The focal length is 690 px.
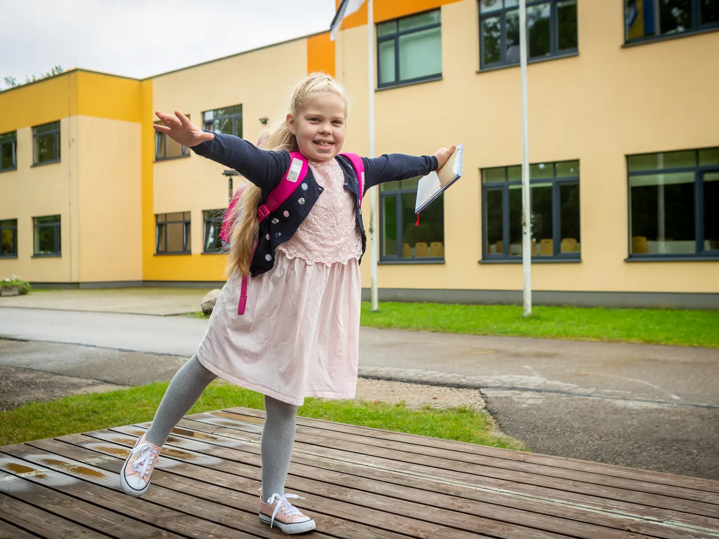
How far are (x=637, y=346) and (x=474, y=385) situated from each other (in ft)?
11.4

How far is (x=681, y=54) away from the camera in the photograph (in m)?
13.3

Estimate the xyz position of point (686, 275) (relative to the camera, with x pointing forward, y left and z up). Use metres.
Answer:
(13.25, -6.31, -0.11)

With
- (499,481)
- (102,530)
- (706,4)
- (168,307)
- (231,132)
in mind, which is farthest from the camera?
(231,132)

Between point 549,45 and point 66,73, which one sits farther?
point 66,73

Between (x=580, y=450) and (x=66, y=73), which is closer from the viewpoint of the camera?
(x=580, y=450)

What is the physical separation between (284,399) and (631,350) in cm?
692

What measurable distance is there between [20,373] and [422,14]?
13.0m

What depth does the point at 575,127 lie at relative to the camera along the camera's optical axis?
1440cm

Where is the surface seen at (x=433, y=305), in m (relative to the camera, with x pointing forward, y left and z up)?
(15.12, -1.61, -0.79)

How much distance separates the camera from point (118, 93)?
26.1 m

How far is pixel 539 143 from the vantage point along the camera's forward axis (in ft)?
48.5

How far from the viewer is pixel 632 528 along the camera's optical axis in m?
2.46

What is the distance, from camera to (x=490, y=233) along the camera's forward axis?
15759 mm

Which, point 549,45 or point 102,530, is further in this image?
point 549,45

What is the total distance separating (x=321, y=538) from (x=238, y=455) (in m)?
1.15

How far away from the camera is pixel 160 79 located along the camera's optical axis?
25.4m

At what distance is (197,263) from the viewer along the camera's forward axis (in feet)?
79.0

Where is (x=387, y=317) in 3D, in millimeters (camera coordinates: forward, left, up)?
(12863, -524, -890)

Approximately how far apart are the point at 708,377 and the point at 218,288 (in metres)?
16.8

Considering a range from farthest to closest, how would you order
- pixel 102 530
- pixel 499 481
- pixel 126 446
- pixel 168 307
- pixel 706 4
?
pixel 168 307 > pixel 706 4 > pixel 126 446 > pixel 499 481 > pixel 102 530

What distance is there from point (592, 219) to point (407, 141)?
193 inches

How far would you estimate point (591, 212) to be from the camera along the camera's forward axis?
1427 centimetres
